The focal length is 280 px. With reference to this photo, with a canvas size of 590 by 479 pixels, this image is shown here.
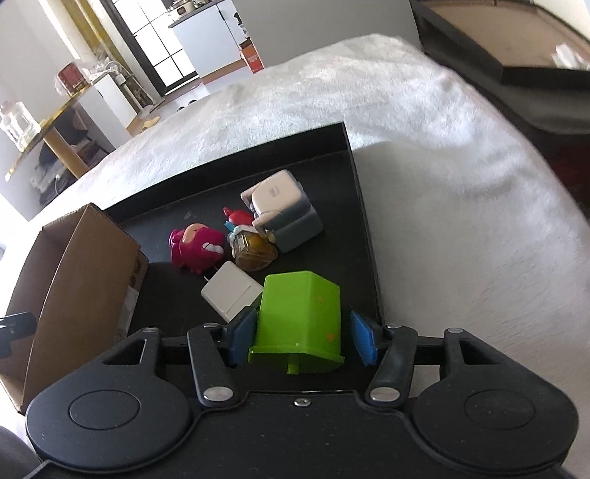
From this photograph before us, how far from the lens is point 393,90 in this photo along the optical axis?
0.312 meters

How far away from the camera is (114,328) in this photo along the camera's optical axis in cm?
20.5

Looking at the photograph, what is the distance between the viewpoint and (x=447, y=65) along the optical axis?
1.278 ft

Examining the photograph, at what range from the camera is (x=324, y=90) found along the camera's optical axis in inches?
14.71

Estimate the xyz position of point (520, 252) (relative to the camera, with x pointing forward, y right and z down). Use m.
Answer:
(0.141, 0.147, 0.008)

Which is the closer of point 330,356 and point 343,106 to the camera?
point 330,356

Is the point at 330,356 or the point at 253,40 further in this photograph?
the point at 253,40

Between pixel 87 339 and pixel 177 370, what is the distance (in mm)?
88

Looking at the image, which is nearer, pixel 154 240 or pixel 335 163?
pixel 335 163

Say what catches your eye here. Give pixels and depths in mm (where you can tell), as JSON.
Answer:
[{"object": "pink toy", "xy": [198, 247], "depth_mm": 215}, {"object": "amber bottle", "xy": [255, 251], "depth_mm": 203}, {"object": "dark framed board", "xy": [523, 52]}, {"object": "black tray", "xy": [342, 212], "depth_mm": 221}, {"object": "box", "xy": [79, 275], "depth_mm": 185}, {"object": "white charger", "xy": [232, 291], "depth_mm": 192}]

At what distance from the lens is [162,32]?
2.164 meters

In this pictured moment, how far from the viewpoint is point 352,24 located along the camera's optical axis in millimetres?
1120

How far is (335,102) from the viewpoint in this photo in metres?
0.341

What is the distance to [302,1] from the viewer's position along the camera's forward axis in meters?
1.020

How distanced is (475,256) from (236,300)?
16.2 cm

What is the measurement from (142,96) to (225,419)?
348.2 centimetres

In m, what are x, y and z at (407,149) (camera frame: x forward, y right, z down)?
(0.235, 0.102, -0.082)

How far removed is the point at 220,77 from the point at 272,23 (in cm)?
137.3
